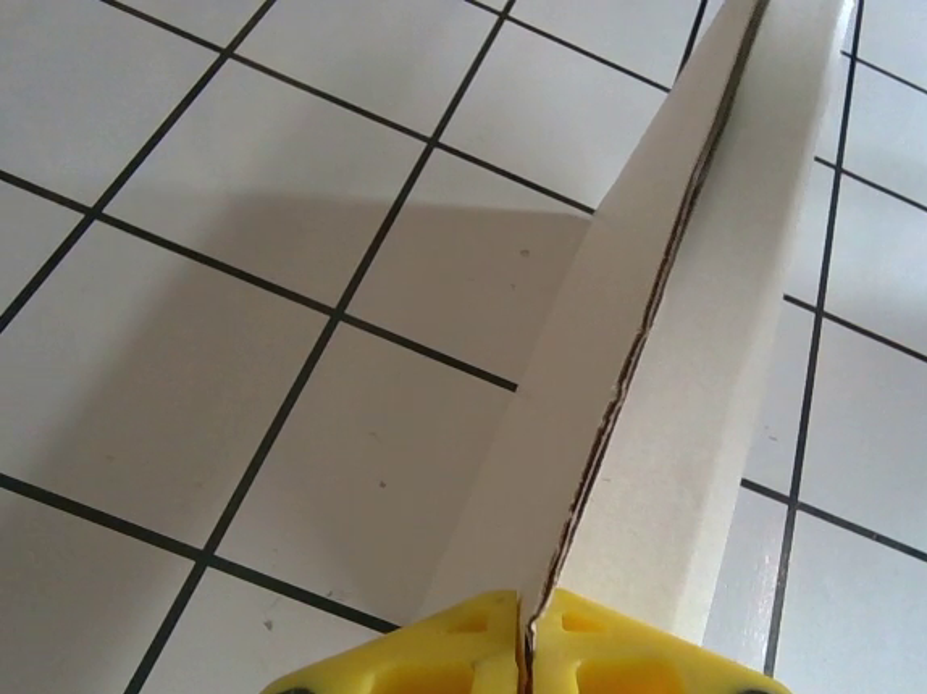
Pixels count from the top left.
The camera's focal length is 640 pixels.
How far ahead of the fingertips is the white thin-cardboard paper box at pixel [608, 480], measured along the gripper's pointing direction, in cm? 1.8 cm
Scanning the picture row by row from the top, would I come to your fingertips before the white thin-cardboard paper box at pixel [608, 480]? no
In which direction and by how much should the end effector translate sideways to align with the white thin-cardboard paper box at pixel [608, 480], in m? 0.014 m to the right
